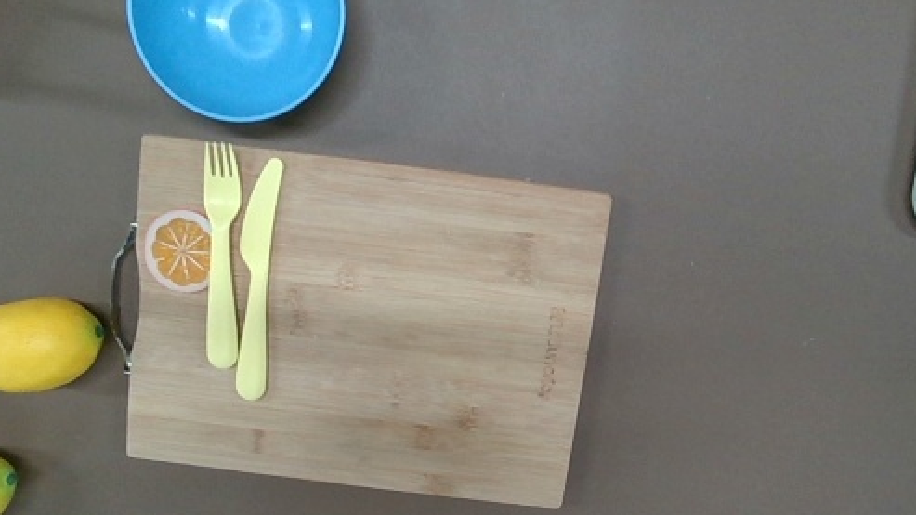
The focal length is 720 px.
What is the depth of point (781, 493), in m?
0.556
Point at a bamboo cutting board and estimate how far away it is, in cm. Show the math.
Position in the image: (430, 294)
Endpoints: (140, 295), (586, 352)
Span in pixels = √((586 - 140)² + (352 - 295)²) = 450 px
Real span ≈ 32.2 cm
Distance = focal length × real span / span in pixels = 720 × 32.2 / 450 = 51.5 cm
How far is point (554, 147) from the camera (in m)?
0.511
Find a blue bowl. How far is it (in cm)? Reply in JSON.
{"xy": [236, 2], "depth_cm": 48.1}
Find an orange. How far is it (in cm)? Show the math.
Position in the image: (179, 235)
Endpoints: (177, 211), (177, 290)
Span in pixels = 290 - 211 = 79 px
Real span ≈ 5.6 cm
Distance = focal length × real span / span in pixels = 720 × 5.6 / 79 = 51.0 cm
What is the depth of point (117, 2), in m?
0.492
